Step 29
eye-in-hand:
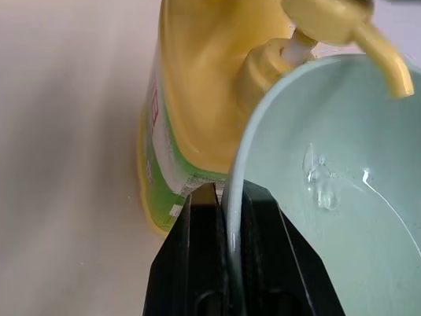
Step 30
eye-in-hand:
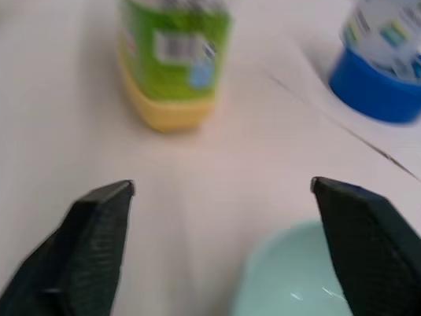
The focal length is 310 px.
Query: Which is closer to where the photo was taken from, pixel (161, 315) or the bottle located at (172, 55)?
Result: pixel (161, 315)
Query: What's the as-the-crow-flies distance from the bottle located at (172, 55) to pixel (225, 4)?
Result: 4.3 cm
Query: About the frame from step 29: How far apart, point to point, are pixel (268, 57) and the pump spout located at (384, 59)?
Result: 3.5 cm
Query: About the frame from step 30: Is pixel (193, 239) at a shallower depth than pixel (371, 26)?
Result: yes
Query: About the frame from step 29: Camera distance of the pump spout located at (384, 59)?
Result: 8.8 cm
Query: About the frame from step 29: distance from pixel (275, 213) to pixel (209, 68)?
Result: 9.0 cm
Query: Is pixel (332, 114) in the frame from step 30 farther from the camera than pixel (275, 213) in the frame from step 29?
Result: yes
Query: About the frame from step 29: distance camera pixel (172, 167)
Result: 15.5 cm
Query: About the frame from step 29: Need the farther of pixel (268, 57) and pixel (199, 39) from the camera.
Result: pixel (199, 39)
